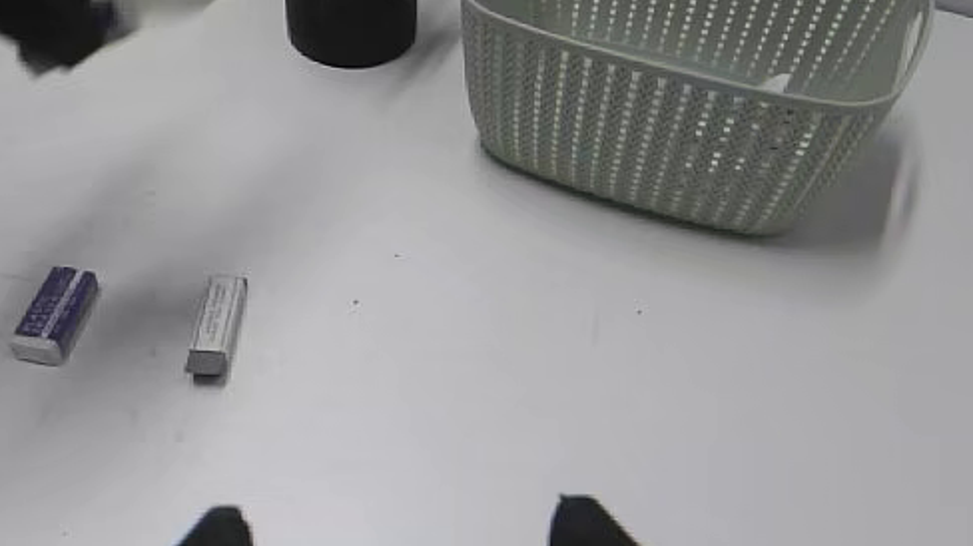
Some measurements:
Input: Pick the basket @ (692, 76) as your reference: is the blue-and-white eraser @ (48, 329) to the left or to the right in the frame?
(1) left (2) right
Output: 1
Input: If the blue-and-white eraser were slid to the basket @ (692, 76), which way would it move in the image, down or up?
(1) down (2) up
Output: 2
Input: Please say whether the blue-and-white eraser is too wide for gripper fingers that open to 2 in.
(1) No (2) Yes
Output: 1
